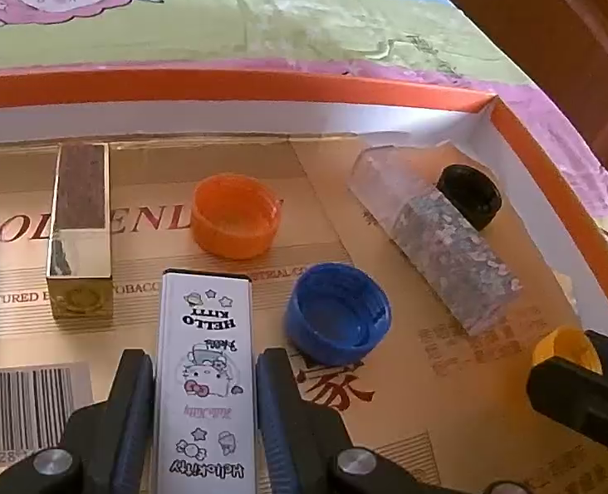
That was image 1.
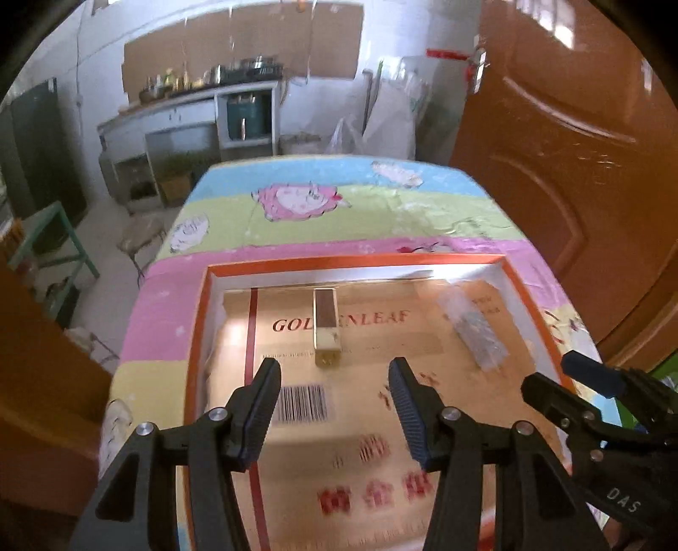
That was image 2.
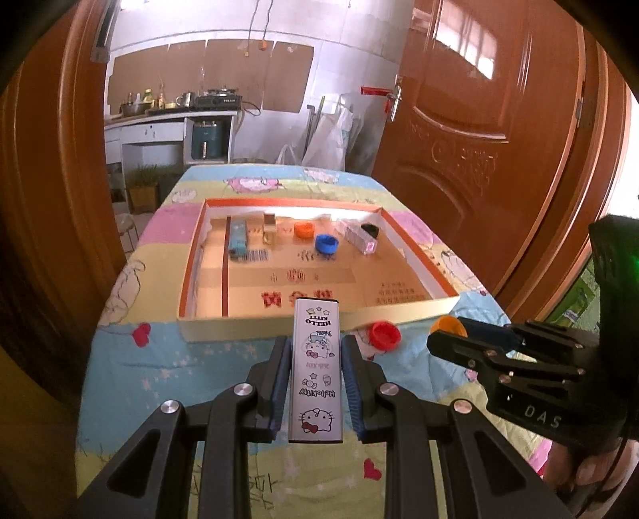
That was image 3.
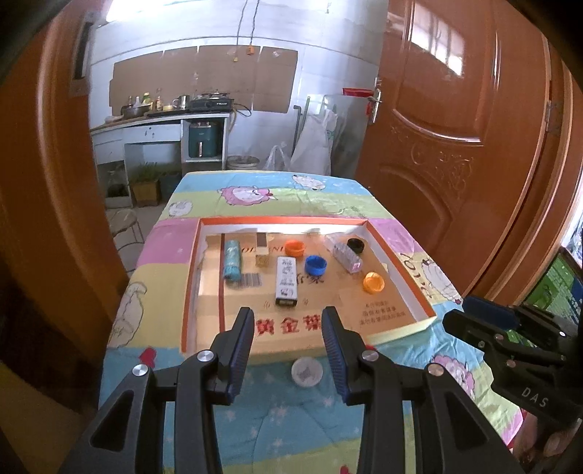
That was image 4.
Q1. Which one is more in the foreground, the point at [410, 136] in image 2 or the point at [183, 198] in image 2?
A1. The point at [410, 136] in image 2

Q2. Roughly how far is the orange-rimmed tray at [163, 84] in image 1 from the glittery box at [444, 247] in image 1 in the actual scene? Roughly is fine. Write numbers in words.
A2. Twelve centimetres

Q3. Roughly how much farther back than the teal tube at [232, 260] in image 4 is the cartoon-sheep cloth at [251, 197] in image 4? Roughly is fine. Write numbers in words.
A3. Twenty centimetres

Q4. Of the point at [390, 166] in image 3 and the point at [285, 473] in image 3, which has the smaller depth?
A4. The point at [285, 473] in image 3

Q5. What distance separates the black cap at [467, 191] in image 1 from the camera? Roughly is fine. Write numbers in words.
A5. Twenty-two centimetres

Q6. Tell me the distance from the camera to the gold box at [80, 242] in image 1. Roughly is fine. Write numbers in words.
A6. Thirteen centimetres

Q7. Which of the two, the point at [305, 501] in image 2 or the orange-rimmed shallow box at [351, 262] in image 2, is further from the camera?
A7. The orange-rimmed shallow box at [351, 262] in image 2

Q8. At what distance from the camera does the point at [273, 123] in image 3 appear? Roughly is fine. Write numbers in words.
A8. One hundred seventy-two centimetres

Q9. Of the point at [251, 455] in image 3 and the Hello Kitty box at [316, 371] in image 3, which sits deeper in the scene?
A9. The point at [251, 455] in image 3

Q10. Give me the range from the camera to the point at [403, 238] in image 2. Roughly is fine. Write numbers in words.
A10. Twenty-nine centimetres

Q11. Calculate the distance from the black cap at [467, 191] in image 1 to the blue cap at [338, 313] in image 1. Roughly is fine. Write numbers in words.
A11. Ten centimetres

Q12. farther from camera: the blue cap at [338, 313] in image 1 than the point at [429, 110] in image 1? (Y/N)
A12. N

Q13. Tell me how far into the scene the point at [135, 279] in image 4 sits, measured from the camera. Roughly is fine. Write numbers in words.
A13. Twenty-five centimetres

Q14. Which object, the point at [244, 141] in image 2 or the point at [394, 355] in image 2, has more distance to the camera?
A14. The point at [244, 141] in image 2

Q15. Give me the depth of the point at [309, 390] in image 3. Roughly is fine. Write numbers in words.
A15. Ten centimetres

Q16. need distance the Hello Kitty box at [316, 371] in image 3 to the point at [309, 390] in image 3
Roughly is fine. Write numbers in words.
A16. One centimetre

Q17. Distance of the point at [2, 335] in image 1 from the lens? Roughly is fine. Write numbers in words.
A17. Twelve centimetres

